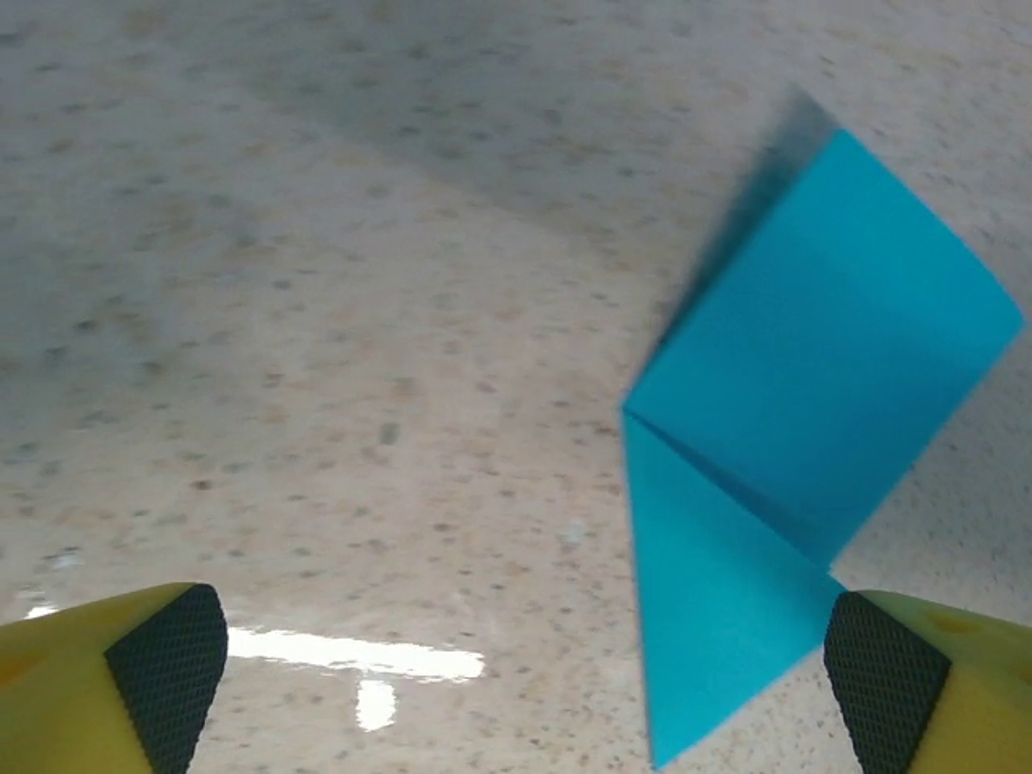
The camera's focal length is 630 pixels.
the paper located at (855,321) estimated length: 15.9 cm
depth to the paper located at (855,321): 18.8 cm
